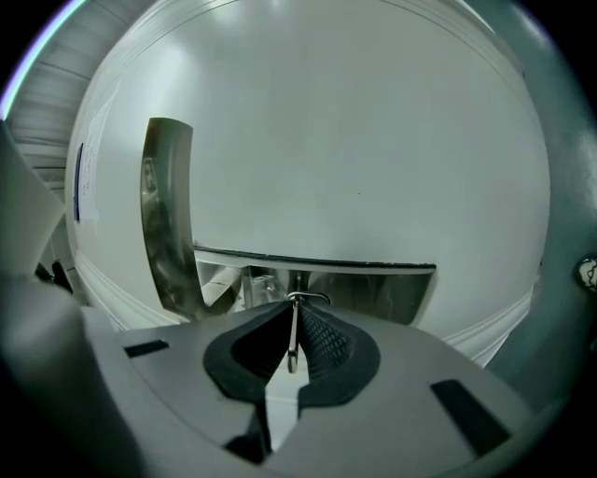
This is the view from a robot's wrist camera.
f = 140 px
> Estimate the distance between the camera and pixel (366, 270). A rough figure will do.
11cm
> What's the distance to pixel (283, 112) from the camera position? A rough figure will do.
9cm
> Determine the distance from pixel (199, 161) to the handle near (373, 289). A rough figure will do.
20cm
> How far off is pixel (366, 270) from pixel (320, 250)? A rough figure will do.
5cm
